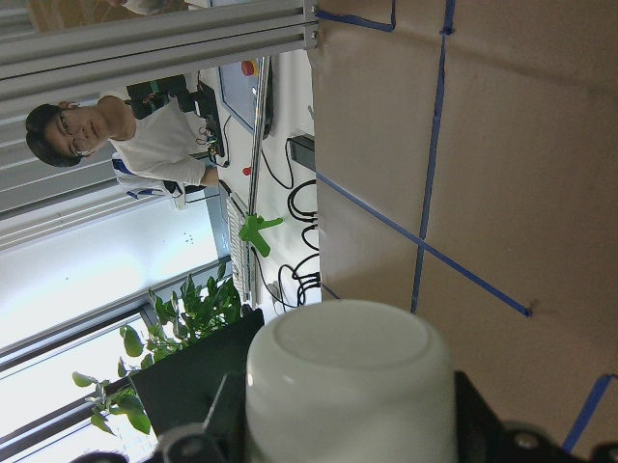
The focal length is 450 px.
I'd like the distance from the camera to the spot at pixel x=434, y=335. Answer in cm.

12.7

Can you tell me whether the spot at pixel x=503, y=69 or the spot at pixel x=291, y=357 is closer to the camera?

spot at pixel x=291, y=357

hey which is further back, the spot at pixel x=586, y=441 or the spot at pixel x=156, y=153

spot at pixel x=156, y=153

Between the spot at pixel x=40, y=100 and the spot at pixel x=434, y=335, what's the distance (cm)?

46.8

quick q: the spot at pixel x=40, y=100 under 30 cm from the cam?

no

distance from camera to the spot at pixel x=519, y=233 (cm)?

44.6

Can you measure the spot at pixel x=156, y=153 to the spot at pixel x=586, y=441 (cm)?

140.5

